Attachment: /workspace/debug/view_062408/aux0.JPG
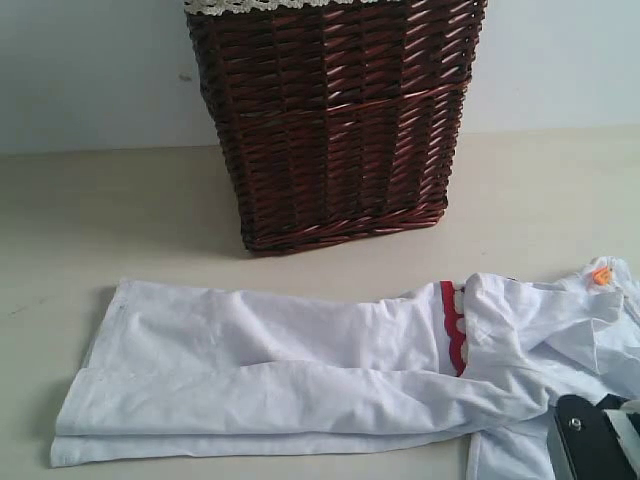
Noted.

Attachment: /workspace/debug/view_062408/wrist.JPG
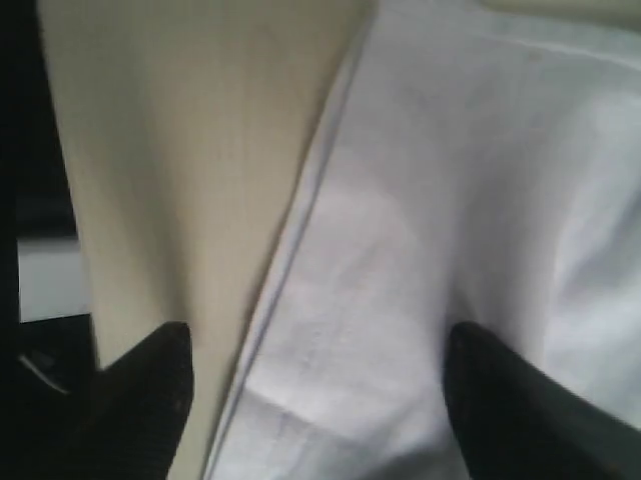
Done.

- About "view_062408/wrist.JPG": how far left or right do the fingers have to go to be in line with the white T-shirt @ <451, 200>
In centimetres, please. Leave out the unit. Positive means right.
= 3.5
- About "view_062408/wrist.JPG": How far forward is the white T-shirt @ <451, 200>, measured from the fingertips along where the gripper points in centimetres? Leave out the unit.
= 1.9
